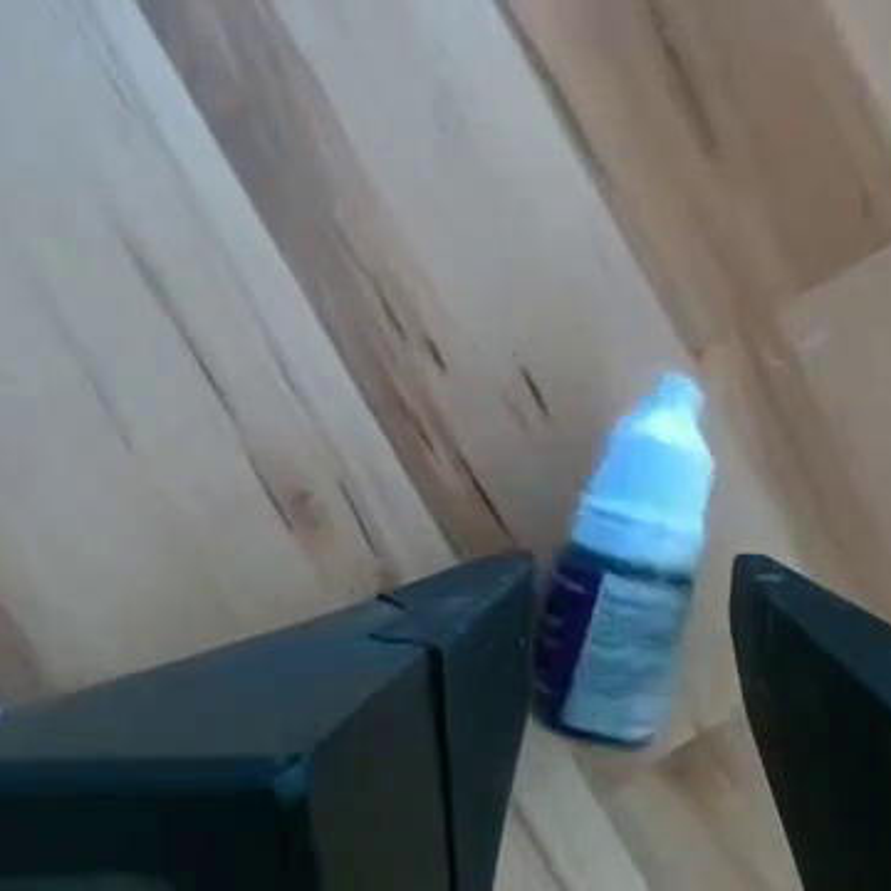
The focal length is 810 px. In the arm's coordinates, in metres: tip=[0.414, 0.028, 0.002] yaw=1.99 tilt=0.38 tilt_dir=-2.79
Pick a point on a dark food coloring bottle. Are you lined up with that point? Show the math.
Dark food coloring bottle: at (619, 582)
Going straight down, the gripper lands at: (644, 587)
Error right in the image ≈ -0.004 m
Error up in the image ≈ 0.002 m
Image right, in the arm's axes = (cos(yaw), sin(yaw)) = (cos(1.99), sin(1.99)) = (-0.407, 0.913)
Image up, in the arm's axes = (-sin(yaw), cos(yaw)) = (-0.913, -0.407)
Move = error right × image right + error up × image up = -0.004 × (-0.407, 0.913) + 0.002 × (-0.913, -0.407) = (0.000, -0.004) m
New position = tip + move = (0.414, 0.028) + (0.000, -0.004) = (0.414, 0.024) m
Length of the move = √(0.000² + (-0.004)²) = 0.004 m
Lined up (within 0.02 m)? 0.004 < 0.02, so yes
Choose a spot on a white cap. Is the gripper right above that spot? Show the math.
White cap: at (647, 491)
Going straight down, the gripper lands at: (644, 587)
Error right in the image ≈ -0.001 m
Error up in the image ≈ 0.012 m
Image right, in the arm's axes = (cos(yaw), sin(yaw)) = (cos(1.99), sin(1.99)) = (-0.407, 0.913)
Image up, in the arm's axes = (-sin(yaw), cos(yaw)) = (-0.913, -0.407)
Move = error right × image right + error up × image up = -0.001 × (-0.407, 0.913) + 0.012 × (-0.913, -0.407) = (-0.011, -0.006) m
New position = tip + move = (0.414, 0.028) + (-0.011, -0.006) = (0.403, 0.022) m
Length of the move = √((-0.011)² + (-0.006)²) = 0.013 m
Lined up (within 0.02 m)? 0.013 < 0.02, so yes
